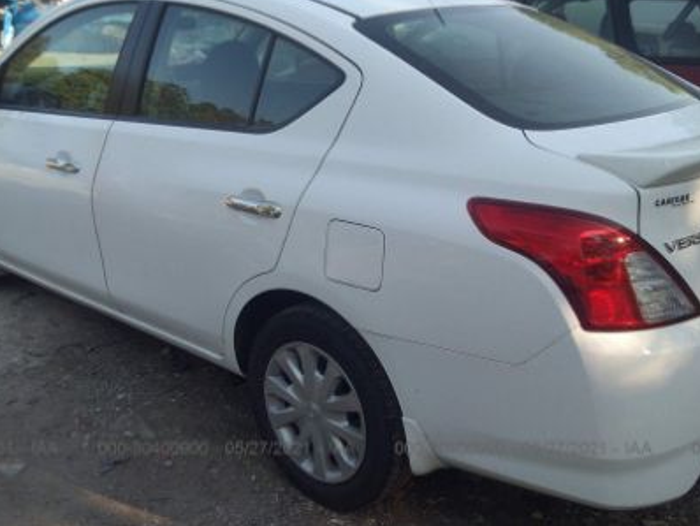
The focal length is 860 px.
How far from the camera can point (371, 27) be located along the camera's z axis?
266 cm

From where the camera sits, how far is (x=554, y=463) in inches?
85.3

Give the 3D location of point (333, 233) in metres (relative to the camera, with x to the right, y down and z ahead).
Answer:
(-0.05, -0.09, 2.43)

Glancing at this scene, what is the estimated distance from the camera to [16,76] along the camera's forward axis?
3.86 metres

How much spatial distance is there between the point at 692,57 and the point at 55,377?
3858mm

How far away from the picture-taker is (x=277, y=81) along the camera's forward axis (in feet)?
9.08

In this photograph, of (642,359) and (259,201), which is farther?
(259,201)

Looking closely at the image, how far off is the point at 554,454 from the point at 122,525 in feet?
4.65

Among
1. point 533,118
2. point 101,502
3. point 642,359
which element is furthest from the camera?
point 101,502

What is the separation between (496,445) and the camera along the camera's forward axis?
224 centimetres

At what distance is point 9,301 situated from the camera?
4.44m

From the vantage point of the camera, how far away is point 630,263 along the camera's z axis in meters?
2.03

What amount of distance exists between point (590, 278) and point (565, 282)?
6 centimetres

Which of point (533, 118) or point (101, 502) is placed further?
point (101, 502)

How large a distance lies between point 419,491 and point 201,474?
2.50 ft

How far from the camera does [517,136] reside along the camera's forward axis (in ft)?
7.37

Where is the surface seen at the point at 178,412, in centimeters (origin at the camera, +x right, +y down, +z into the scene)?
(-67, 59, 342)

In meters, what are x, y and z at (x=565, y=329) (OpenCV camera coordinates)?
(0.51, 0.16, 2.03)

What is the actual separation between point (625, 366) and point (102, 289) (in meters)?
2.14

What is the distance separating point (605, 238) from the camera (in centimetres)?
202

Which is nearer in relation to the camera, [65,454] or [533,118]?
[533,118]

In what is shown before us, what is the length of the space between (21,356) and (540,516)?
7.83ft

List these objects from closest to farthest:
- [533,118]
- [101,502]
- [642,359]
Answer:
[642,359]
[533,118]
[101,502]
